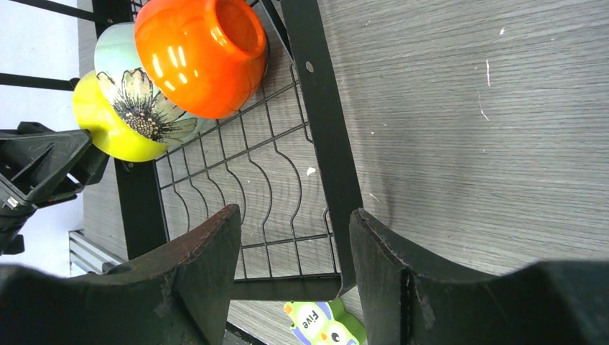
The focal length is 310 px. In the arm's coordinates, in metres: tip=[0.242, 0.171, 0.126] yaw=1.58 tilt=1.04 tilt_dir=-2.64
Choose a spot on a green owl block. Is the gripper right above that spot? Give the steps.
Green owl block: pixel (324, 325)
Where the gripper would land: (389, 198)
Error right in the image ≈ -0.051 m
Error up in the image ≈ -0.109 m
Image right, in the arm's axes = (cos(yaw), sin(yaw)) = (cos(1.58), sin(1.58)) = (-0.009, 1.000)
Image up, in the arm's axes = (-sin(yaw), cos(yaw)) = (-1.000, -0.009)
Move = error right × image right + error up × image up = -0.051 × (-0.009, 1.000) + (-0.109) × (-1.000, -0.009) = (0.109, -0.050) m
Goal = tip + move = (0.242, 0.171) + (0.109, -0.050) = (0.351, 0.121) m
Length of the move = √(0.109² + (-0.050)²) = 0.120 m
Lined up (within 0.02 m)? 0.120 ≥ 0.02, so no
